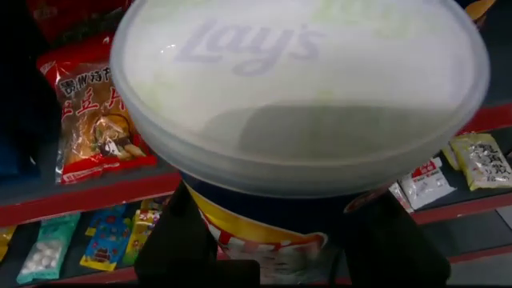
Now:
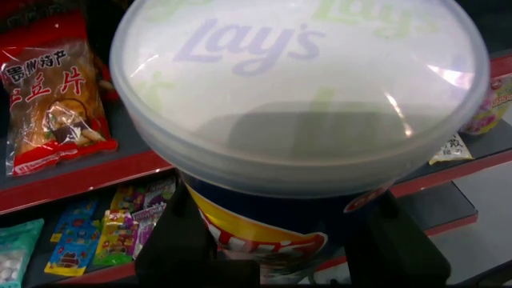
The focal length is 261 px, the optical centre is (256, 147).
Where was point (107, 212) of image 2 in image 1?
[138, 211]
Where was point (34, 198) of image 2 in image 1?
[79, 206]
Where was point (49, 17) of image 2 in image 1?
[100, 33]
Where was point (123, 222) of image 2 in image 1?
[152, 222]
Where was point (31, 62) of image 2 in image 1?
[82, 76]
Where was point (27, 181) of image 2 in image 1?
[74, 188]
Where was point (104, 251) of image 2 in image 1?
[133, 250]
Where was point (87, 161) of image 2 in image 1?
[128, 175]
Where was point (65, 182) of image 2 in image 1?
[107, 193]
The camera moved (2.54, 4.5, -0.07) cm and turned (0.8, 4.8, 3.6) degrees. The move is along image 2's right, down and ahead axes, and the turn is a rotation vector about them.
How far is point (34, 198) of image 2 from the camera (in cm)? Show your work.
In image 1: (79, 206)
Lens distortion: small
Without the rotation = (79, 206) rotated by (-0.8, -4.8, -3.6) degrees = (49, 226)
Parallax in y = 226 − 198 = 28 px
Pixels from centre = 226 − 147 = 79 px
Depth = (focal length × move down − pixels from centre × move ahead) / parallax = (261 × 4.5 − 79 × (-0.07)) / 28 = (1174.5 − (-5.53)) / 28 = 1180.03 / 28 = 42.1 cm
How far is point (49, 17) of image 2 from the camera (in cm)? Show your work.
In image 1: (100, 33)
Lens distortion: small
Without the rotation = (100, 33) rotated by (-0.8, -4.8, -3.6) degrees = (62, 42)
Parallax in y = 42 − 17 = 25 px
Pixels from centre = 42 − 147 = -105 px
Depth = (focal length × move down − pixels from centre × move ahead) / parallax = (261 × 4.5 − (-105) × (-0.07)) / 25 = (1174.5 − 7.35) / 25 = 1167.15 / 25 = 46.7 cm
